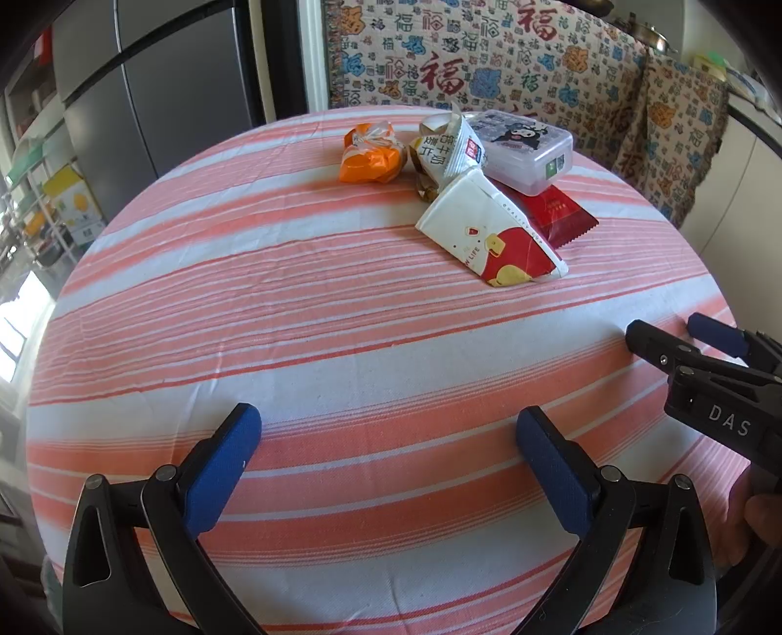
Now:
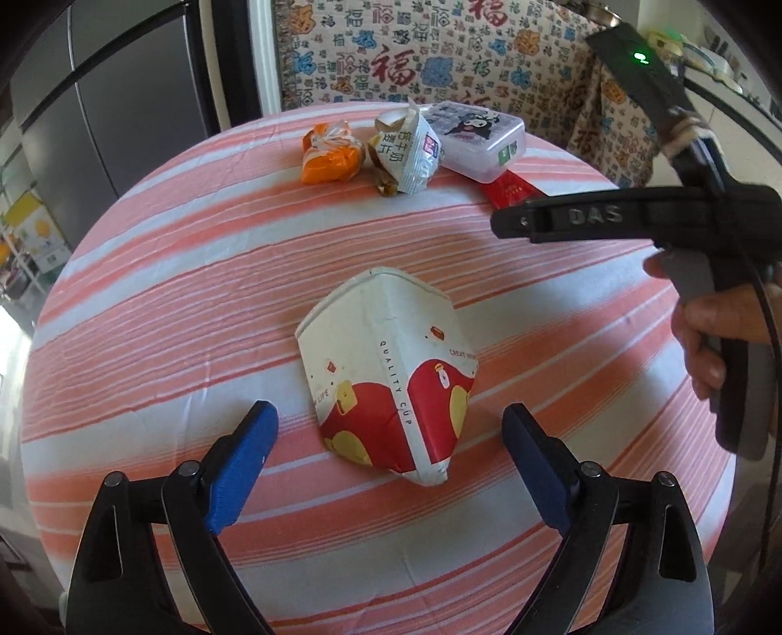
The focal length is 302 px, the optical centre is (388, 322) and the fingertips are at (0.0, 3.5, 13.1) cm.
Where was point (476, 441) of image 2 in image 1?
[491, 471]
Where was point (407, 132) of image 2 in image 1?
[450, 136]
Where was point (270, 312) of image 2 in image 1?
[291, 309]
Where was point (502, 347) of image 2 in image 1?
[531, 372]
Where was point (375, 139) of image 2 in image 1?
[416, 141]
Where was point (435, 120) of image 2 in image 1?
[481, 127]
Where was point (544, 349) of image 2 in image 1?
[574, 378]
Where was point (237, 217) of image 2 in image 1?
[271, 209]
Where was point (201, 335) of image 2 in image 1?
[219, 324]
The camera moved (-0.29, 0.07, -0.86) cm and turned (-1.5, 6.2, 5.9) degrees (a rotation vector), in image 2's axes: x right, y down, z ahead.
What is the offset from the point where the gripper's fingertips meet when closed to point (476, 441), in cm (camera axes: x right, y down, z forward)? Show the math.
Match in image 1: (491, 471)
Lens distortion: too large to triangulate
Depth by eye ≈ 11.1 cm
Right of the camera ≈ 3.6 cm
Down from the camera ≈ 4.8 cm
Offset = (right, down, depth) − fingertips = (3.6, 4.8, 11.1) − (0.0, 3.5, 13.1) = (3.6, 1.3, -2.0) cm
Is that point where the fingertips would close? maybe
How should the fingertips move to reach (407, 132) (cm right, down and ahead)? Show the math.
Match in image 1: (450, 136)
Lens distortion: too large to triangulate
Depth by eye ≈ 17.7 cm
Right of the camera ≈ 1.4 cm
Down from the camera ≈ -13.0 cm
Offset = (right, down, depth) − fingertips = (1.4, -13.0, 17.7) − (0.0, 3.5, 13.1) = (1.4, -16.5, 4.6) cm
Is that point where the fingertips would close? no
